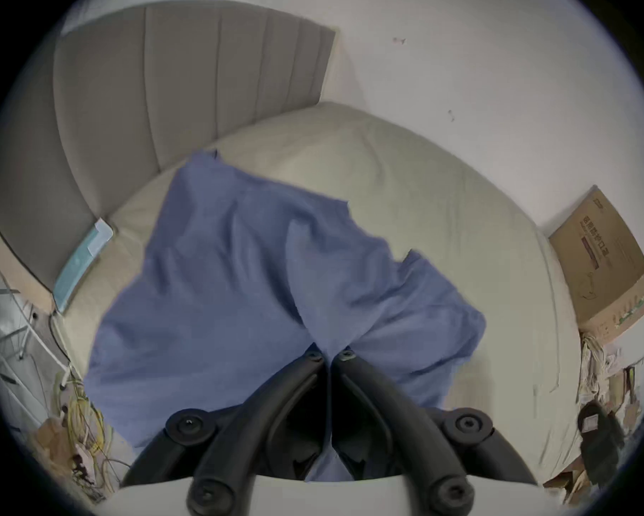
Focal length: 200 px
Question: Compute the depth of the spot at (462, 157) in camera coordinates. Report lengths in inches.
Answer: 24.1 in

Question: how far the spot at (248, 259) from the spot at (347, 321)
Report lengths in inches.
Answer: 4.3 in

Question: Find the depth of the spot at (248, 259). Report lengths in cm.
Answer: 19.1 cm

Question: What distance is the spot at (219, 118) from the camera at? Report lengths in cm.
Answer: 38.5 cm

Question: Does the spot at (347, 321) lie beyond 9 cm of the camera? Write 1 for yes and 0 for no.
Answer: 1

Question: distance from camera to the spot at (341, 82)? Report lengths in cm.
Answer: 70.0 cm

